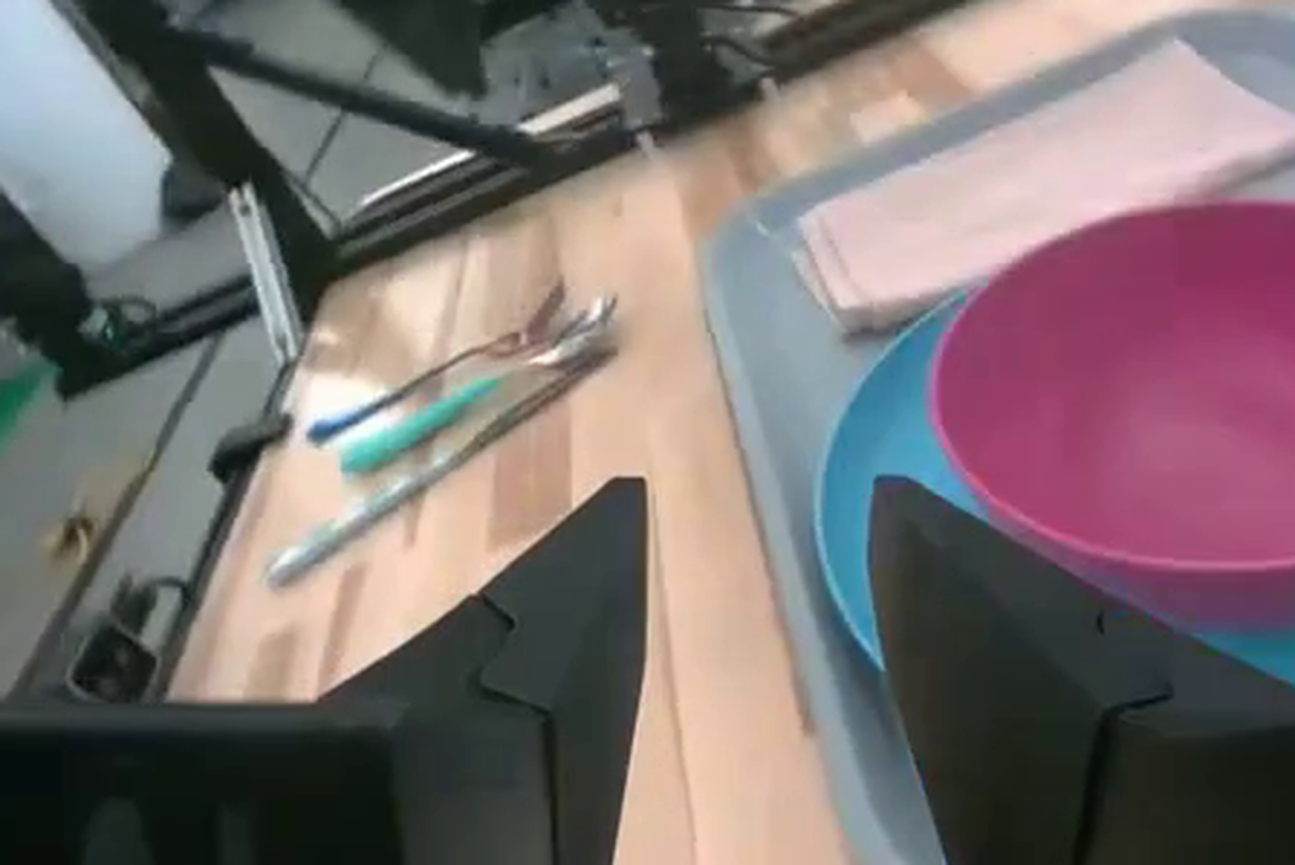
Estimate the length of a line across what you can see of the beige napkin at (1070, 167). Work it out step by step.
Actual span ≈ 24.1 cm
Endpoints: (808, 275), (1249, 94)
Span in the image = sqrt((1249 - 808)^2 + (275 - 94)^2) = 477 px
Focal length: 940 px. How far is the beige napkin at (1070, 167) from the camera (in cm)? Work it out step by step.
Depth = focal length * actual span / span in the image = 940 * 24.1 / 477 = 47.5 cm
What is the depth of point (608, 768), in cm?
8.0
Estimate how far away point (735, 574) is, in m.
0.383
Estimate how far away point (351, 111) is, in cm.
73.7
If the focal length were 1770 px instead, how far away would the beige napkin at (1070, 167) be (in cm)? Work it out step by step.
Depth = focal length * actual span / span in the image = 1770 * 24.1 / 477 = 89.4 cm
